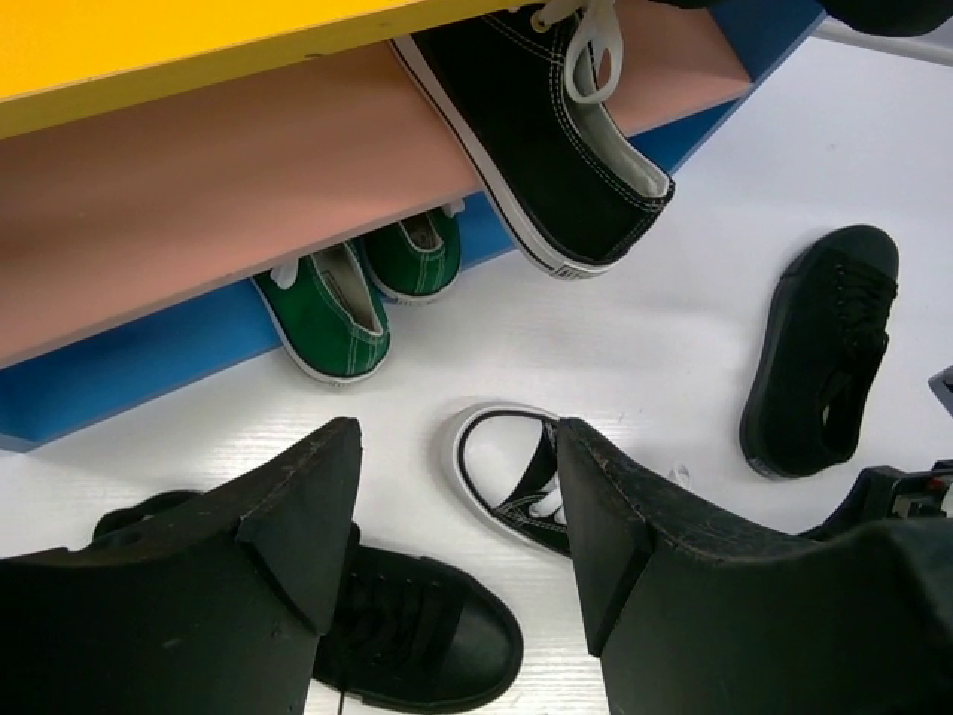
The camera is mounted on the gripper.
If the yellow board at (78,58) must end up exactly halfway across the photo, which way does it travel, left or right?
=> right
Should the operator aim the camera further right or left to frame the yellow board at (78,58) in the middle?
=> left
